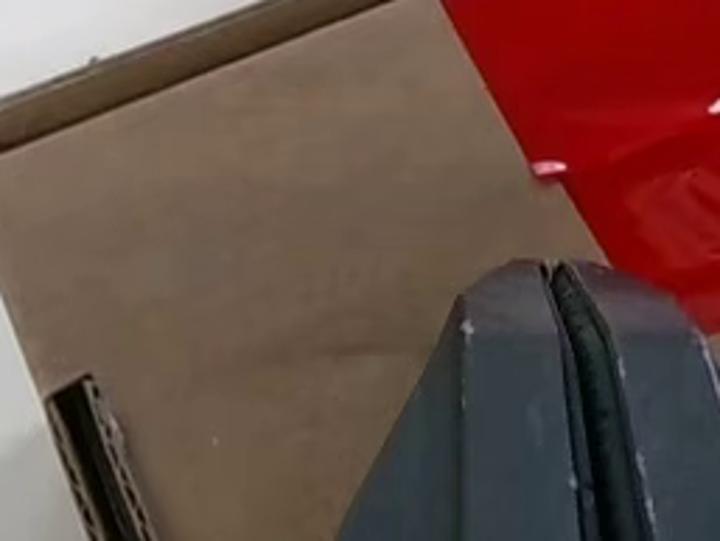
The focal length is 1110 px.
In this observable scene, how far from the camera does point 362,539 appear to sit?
67 millimetres

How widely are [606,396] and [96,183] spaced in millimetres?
66

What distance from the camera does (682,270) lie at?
0.11 metres

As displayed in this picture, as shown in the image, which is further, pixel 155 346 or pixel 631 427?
pixel 155 346

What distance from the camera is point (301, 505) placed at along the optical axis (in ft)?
0.33

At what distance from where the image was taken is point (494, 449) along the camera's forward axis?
0.07 meters

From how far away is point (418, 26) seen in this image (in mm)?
128

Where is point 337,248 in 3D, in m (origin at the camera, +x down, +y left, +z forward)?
(-0.002, 0.002, 0.113)

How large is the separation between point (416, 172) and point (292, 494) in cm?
3.7

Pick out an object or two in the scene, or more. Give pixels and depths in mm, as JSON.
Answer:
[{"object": "box", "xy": [281, 208], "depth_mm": 115}, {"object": "red tape", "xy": [712, 96], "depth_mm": 123}]

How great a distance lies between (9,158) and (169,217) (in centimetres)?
1.9

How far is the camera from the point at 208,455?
103mm

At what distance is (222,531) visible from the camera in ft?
0.33

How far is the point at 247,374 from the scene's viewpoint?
0.349ft

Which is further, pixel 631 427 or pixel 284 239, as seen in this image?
pixel 284 239

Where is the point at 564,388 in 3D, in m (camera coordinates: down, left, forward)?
(0.008, -0.013, 0.072)
